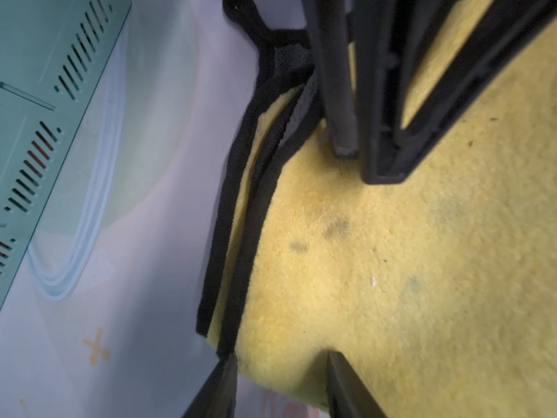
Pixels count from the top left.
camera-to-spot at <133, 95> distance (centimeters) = 15.7
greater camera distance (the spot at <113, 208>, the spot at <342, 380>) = spot at <113, 208>
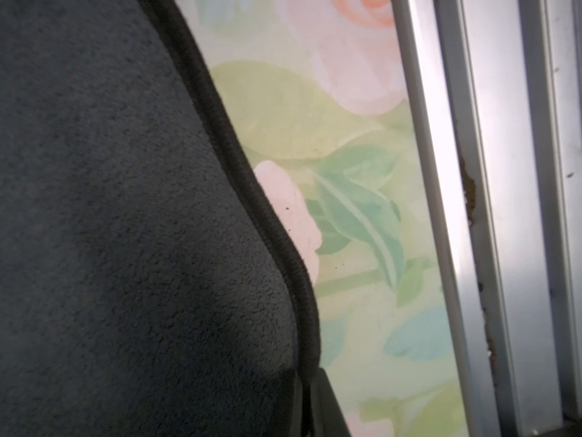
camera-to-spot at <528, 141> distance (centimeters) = 8.8
